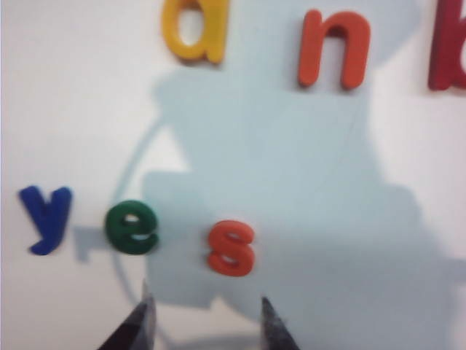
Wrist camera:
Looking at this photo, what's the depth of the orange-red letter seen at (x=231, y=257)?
5 inches
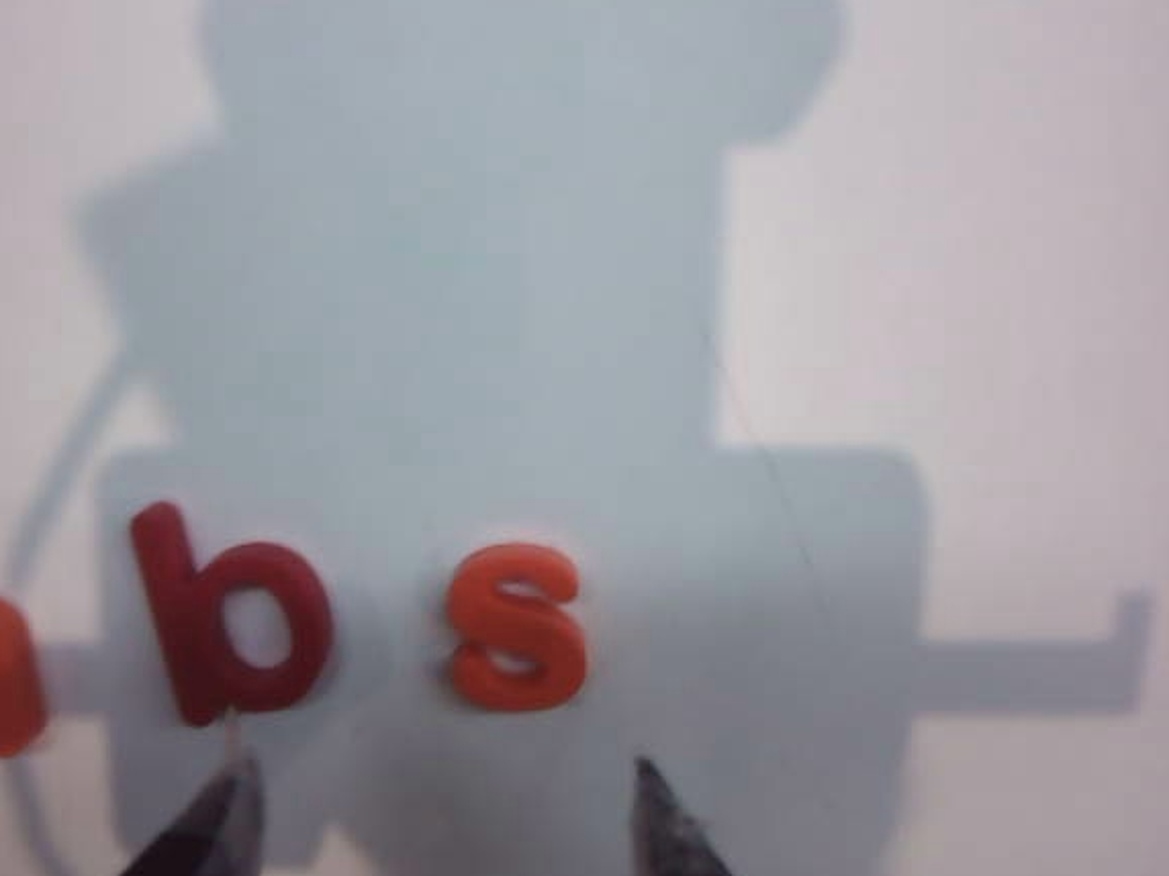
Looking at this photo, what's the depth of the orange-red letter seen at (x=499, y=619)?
5 inches
